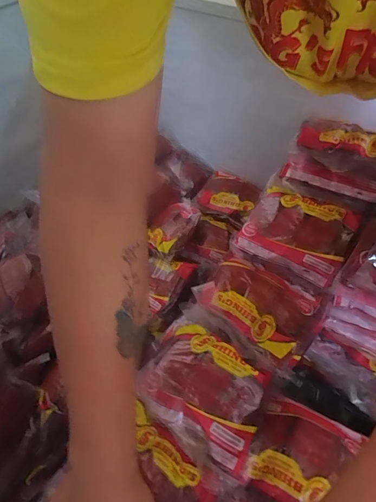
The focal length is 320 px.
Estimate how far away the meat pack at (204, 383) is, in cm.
33.1
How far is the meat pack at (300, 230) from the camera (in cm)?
39.7
